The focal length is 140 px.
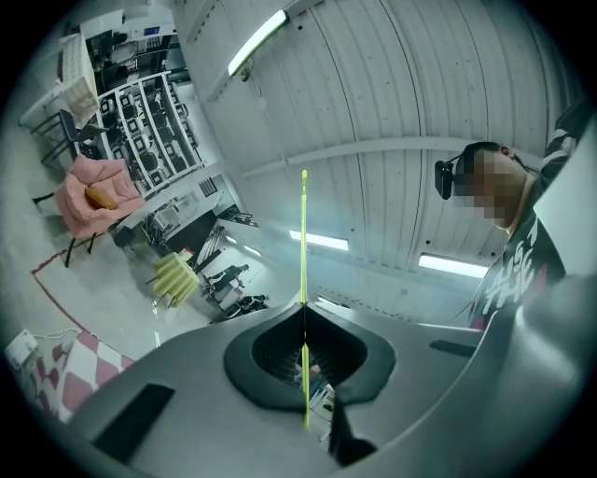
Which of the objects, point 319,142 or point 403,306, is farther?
point 403,306

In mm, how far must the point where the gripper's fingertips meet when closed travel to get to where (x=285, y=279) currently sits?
4645

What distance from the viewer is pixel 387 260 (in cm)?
220.5

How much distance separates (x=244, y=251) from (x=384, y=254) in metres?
5.67

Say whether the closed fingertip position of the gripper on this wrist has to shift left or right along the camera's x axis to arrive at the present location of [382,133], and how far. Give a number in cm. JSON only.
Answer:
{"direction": "right", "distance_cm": 89.0}

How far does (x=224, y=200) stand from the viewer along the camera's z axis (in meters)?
9.39

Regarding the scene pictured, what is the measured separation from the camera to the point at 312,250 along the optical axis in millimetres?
3275

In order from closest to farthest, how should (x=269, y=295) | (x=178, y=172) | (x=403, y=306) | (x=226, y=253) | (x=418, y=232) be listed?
(x=418, y=232) → (x=178, y=172) → (x=403, y=306) → (x=269, y=295) → (x=226, y=253)

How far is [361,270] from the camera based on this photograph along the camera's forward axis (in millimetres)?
2511

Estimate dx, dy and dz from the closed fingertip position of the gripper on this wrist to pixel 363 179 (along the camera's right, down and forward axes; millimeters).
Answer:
(825, -794, 1565)

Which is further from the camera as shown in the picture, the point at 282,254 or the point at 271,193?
the point at 282,254

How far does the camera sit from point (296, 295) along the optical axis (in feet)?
13.05

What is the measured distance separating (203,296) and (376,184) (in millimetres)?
4879

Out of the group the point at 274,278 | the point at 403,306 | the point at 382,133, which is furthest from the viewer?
the point at 274,278

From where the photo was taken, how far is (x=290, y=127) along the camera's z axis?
5.803ft

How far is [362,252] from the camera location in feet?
8.16

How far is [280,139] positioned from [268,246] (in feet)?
12.31

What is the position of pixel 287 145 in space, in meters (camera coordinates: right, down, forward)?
(-0.184, -1.451, 2.008)

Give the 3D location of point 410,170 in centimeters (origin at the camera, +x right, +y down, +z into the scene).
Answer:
(123.2, -73.2, 123.6)

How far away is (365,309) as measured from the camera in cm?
366.8

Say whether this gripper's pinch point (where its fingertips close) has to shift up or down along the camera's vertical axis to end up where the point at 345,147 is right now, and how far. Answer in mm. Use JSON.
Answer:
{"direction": "up", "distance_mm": 1053}

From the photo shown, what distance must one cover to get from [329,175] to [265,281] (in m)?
4.04

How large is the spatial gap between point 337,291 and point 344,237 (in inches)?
92.74

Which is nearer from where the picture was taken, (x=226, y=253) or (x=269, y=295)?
(x=269, y=295)

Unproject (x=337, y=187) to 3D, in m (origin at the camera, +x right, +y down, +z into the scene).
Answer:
(0.558, -0.729, 1.982)

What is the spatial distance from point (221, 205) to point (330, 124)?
32.627 feet

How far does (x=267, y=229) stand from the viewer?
4.08 meters
